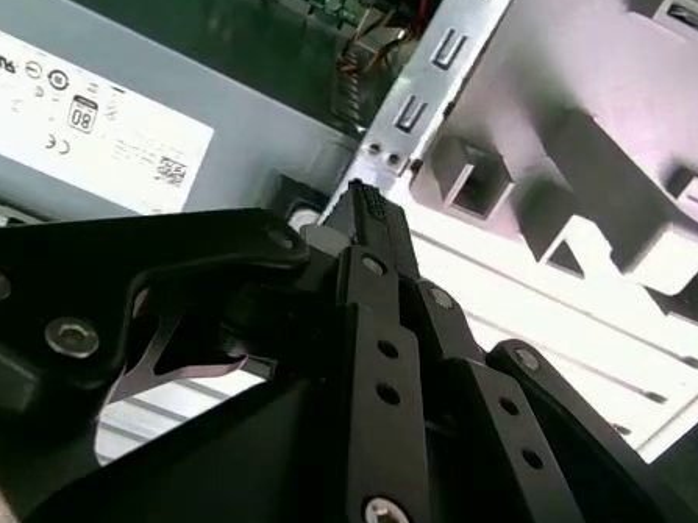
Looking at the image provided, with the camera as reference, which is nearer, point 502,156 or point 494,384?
point 494,384

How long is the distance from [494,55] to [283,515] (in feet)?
1.054

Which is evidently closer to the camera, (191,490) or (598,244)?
(191,490)

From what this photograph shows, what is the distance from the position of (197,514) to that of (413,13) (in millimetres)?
165

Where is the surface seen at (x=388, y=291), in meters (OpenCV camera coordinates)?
(0.007, 0.006, 0.117)

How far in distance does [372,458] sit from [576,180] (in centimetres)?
29.2

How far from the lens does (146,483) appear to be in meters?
0.064

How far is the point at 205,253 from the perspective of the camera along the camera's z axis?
0.102m

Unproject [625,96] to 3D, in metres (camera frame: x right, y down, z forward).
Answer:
(0.156, -0.094, 0.354)

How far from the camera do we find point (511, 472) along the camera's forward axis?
8.1cm

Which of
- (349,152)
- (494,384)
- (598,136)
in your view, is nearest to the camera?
(494,384)

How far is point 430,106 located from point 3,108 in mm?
142

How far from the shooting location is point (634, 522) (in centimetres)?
9.4

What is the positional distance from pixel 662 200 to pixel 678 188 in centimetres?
13.6

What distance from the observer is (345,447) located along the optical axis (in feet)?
0.237

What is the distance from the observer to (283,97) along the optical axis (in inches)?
8.22

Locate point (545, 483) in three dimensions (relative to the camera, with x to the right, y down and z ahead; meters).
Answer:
(0.026, 0.029, 0.082)

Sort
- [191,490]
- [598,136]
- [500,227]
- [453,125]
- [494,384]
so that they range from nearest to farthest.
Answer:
1. [191,490]
2. [494,384]
3. [598,136]
4. [453,125]
5. [500,227]

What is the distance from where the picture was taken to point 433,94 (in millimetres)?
188

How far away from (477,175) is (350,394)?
0.305 metres

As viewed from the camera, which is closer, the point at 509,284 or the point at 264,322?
the point at 264,322

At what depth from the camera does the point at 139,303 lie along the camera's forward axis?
91 mm

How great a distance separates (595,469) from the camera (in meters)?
0.103
